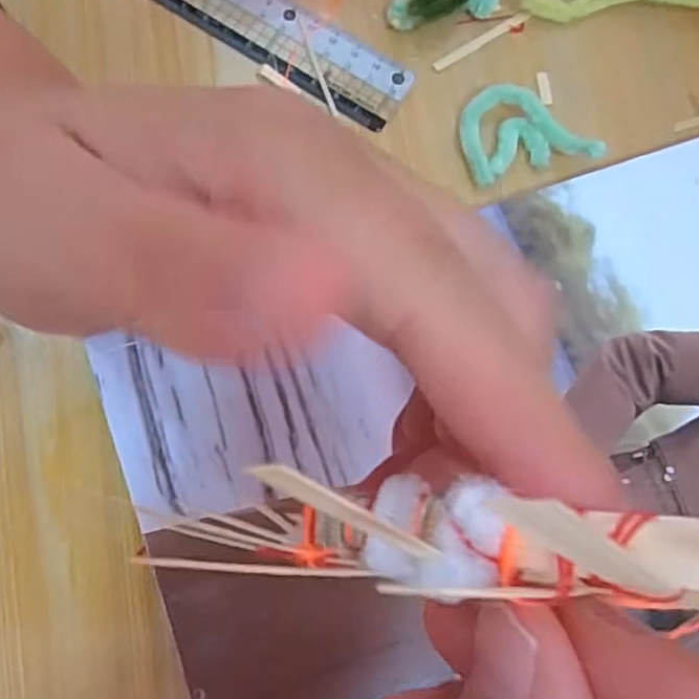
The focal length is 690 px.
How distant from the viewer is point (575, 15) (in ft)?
0.909

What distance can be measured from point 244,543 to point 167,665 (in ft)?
0.146

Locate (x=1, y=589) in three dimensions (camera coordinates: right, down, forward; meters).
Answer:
(-0.115, 0.079, 0.219)

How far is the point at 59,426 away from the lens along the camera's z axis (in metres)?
0.234

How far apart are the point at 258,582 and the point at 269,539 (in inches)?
0.56

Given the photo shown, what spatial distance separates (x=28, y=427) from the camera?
0.233m

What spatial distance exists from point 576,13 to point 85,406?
24.1 cm

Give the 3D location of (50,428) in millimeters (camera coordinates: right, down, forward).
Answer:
(-105, 28, 234)

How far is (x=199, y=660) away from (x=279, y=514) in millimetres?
52

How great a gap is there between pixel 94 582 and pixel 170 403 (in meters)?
0.063

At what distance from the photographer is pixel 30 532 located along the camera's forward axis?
0.736 ft

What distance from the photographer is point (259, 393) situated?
23.2 cm

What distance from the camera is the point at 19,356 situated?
236 millimetres

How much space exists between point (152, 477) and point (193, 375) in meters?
0.036

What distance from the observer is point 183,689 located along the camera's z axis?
21.5 cm

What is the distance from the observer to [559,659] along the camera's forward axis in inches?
3.37

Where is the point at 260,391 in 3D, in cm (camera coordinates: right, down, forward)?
(-3.1, 1.4, 23.2)

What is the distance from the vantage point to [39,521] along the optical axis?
22.6 cm
